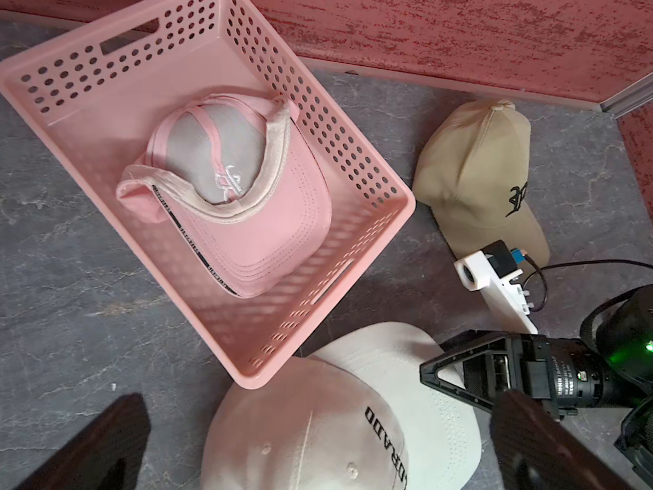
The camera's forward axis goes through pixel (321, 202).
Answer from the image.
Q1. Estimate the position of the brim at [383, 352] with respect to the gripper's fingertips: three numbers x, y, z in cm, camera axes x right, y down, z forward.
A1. (6.2, 8.6, 26.1)

